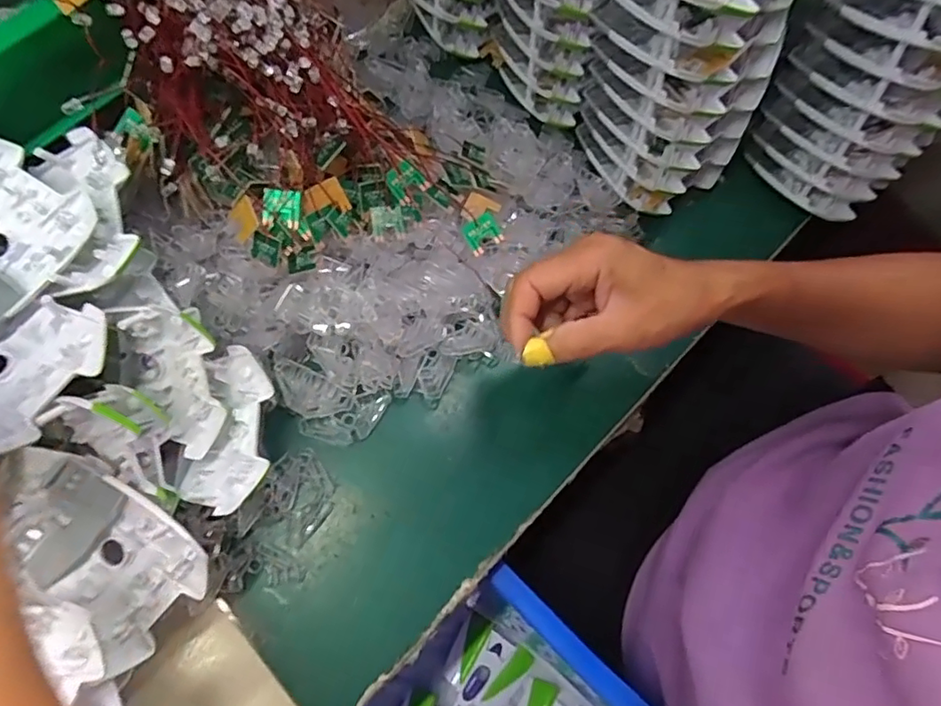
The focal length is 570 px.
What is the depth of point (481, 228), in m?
0.412
